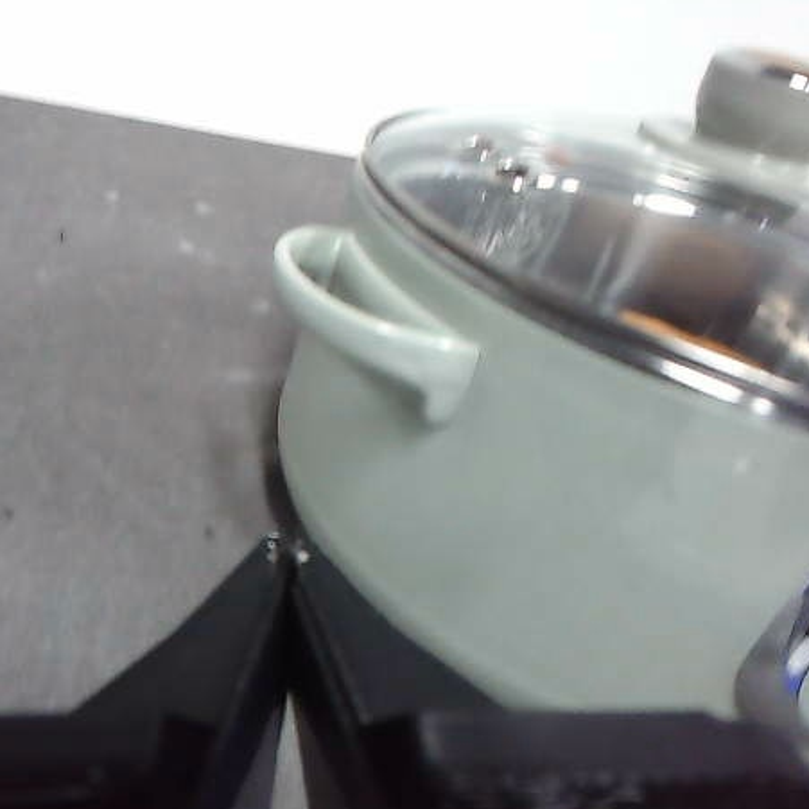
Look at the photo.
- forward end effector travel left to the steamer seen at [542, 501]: 7.1 centimetres.
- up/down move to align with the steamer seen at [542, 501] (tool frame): Down by 2.8 centimetres.
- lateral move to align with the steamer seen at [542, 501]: Right by 6.6 centimetres.
